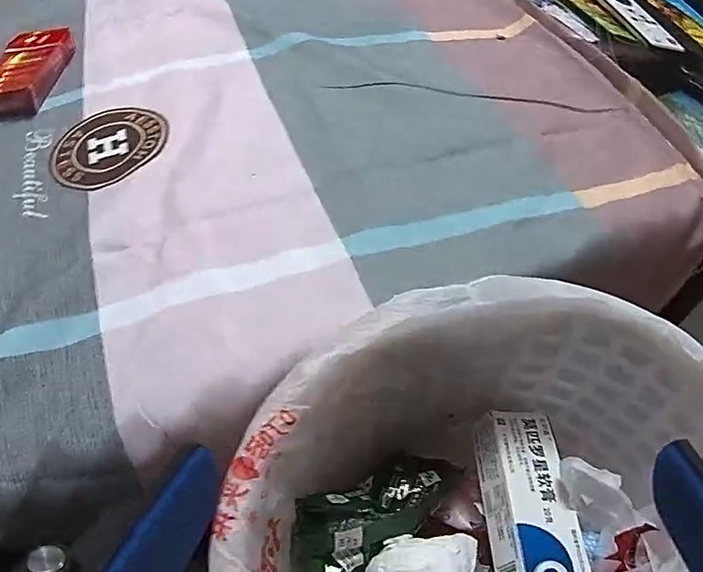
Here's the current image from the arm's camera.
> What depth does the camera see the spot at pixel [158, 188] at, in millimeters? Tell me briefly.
Somewhere near 301 mm.
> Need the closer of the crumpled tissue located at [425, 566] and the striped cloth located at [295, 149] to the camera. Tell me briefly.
the crumpled tissue
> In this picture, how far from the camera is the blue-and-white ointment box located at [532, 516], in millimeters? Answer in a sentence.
It's 272 mm away.
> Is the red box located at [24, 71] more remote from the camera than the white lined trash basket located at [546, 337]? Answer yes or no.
Yes
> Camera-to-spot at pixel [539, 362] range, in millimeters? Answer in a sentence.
It's about 293 mm away.
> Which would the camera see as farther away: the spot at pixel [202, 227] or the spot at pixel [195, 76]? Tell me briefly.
Looks like the spot at pixel [195, 76].
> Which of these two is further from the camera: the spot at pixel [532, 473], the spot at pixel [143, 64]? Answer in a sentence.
The spot at pixel [143, 64] sits farther back.
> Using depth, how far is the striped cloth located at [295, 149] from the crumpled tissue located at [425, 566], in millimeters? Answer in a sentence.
It's about 247 mm.
